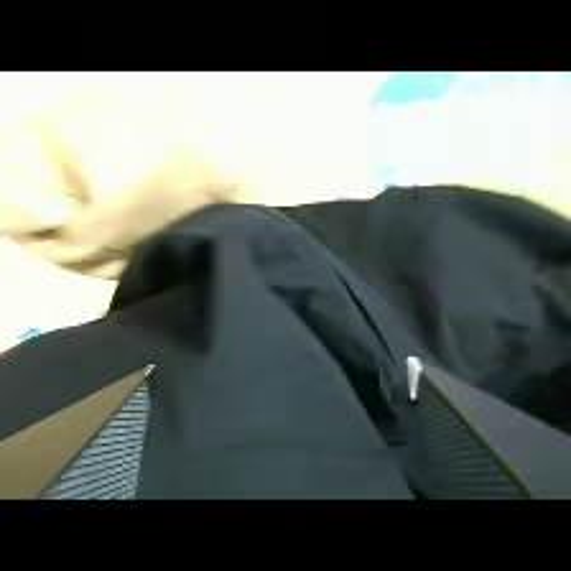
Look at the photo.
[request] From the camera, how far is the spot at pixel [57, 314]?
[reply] The camera is 0.34 metres from the spot at pixel [57, 314].
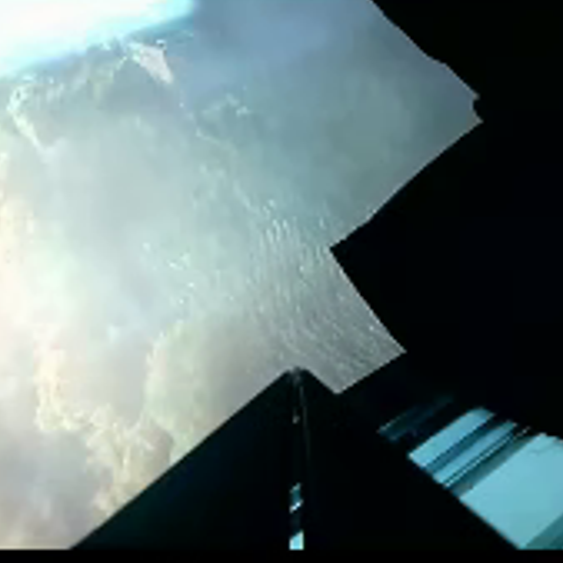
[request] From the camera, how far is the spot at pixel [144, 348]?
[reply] The camera is 0.42 metres from the spot at pixel [144, 348].
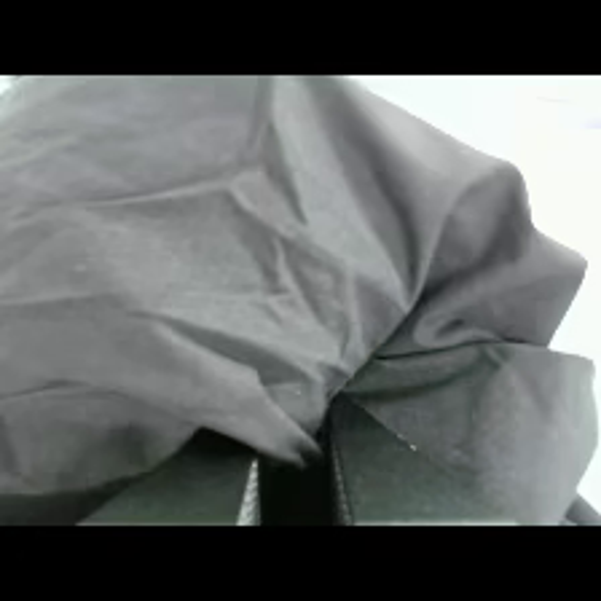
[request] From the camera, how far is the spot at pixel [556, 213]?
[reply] The camera is 0.90 metres from the spot at pixel [556, 213].
